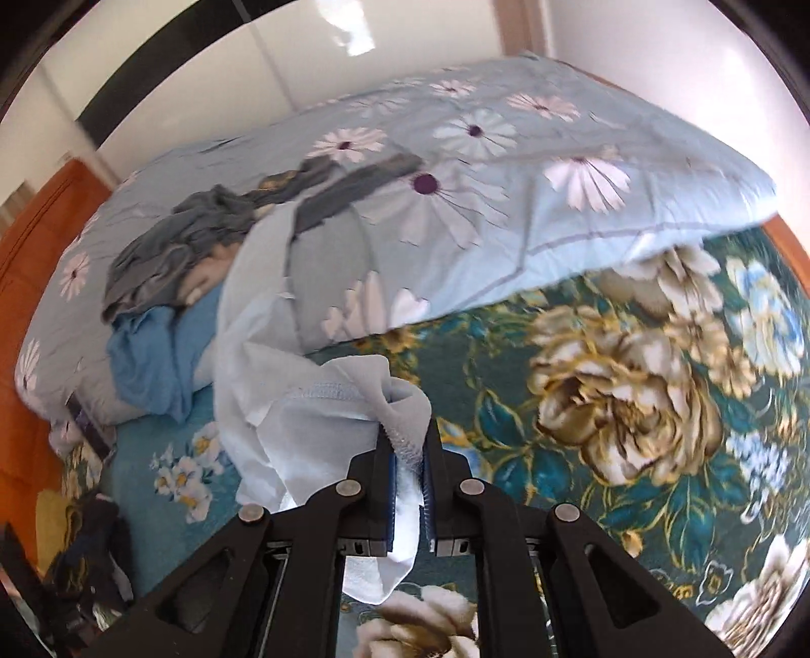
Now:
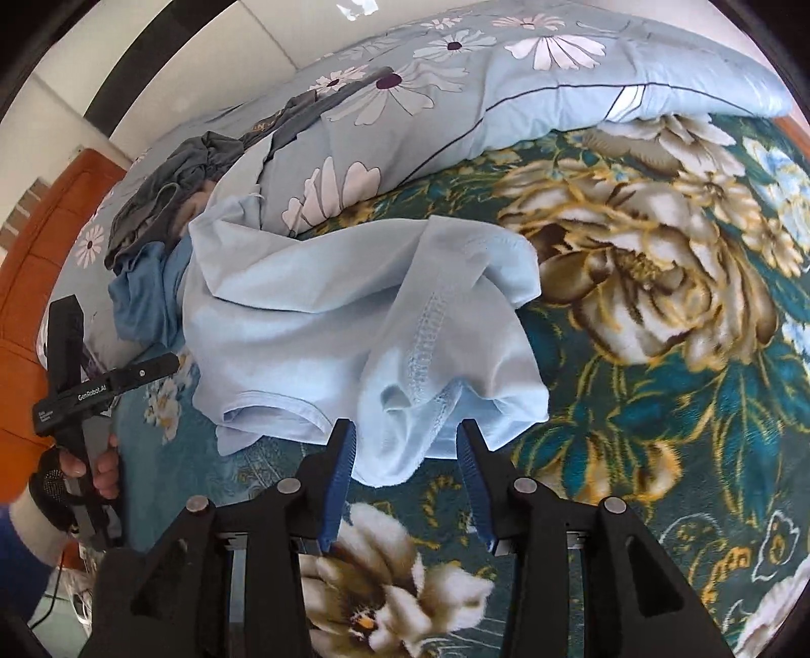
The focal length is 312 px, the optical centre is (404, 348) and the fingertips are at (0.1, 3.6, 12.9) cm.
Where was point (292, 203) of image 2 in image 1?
[333, 313]
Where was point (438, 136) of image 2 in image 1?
[483, 275]
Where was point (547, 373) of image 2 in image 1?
[562, 494]
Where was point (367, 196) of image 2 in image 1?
[412, 321]
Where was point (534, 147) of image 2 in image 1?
[559, 290]
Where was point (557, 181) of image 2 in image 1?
[577, 332]
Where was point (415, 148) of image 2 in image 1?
[461, 284]
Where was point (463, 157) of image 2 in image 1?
[502, 298]
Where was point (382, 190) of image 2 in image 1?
[427, 318]
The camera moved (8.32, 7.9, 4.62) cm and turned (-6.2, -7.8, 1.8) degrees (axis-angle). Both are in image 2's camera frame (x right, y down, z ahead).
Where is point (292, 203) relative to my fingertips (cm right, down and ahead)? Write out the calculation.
In image 1: (333, 313)
Lens distortion: too large to triangulate
Estimated depth ≈ 28.4 cm
Right of the camera ≈ -11.6 cm
Down from the camera ≈ -15.1 cm
From the fingertips = (right, down, depth) − fingertips = (-11.6, -15.1, 28.4) − (0.1, 3.6, 12.9) = (-11.7, -18.7, 15.5) cm
Between the fingers? no
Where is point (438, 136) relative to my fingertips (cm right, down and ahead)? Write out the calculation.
In image 1: (483, 275)
Lens distortion: too large to triangulate
Estimated depth ≈ 21.9 cm
Right of the camera ≈ 2.9 cm
Down from the camera ≈ -18.0 cm
From the fingertips = (right, down, depth) − fingertips = (2.9, -18.0, 21.9) − (0.1, 3.6, 12.9) = (2.8, -21.6, 9.0) cm
Between the fingers? no
